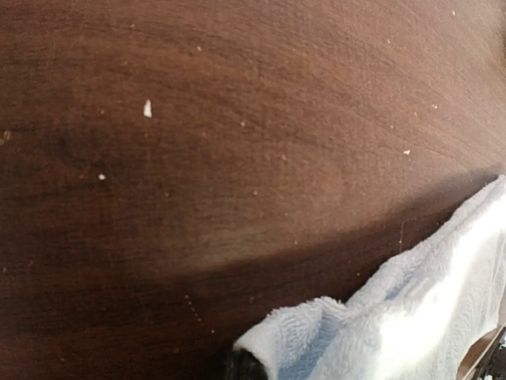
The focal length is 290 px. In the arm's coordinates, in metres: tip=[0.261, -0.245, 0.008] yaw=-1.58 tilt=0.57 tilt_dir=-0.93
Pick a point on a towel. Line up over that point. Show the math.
Towel: pixel (334, 343)
Where the gripper would land: (233, 357)
Gap right in the image ~ 0.035 m
Gap up in the image ~ 0.002 m
Image right, in the arm's axes = (cos(yaw), sin(yaw)) = (cos(-1.58), sin(-1.58)) = (-0.009, -1.000)
Image up, in the arm's axes = (-sin(yaw), cos(yaw)) = (1.000, -0.009)
Move = gap right * image right + gap up * image up = 0.035 * (-0.009, -1.000) + 0.002 * (1.000, -0.009) = (0.002, -0.035) m
New position = tip + move = (0.261, -0.245) + (0.002, -0.035) = (0.263, -0.280) m
Distance to move = sqrt(0.002**2 + (-0.035)**2) = 0.035 m
Lined up already (within 0.02 m)? 0.035 >= 0.02, so no
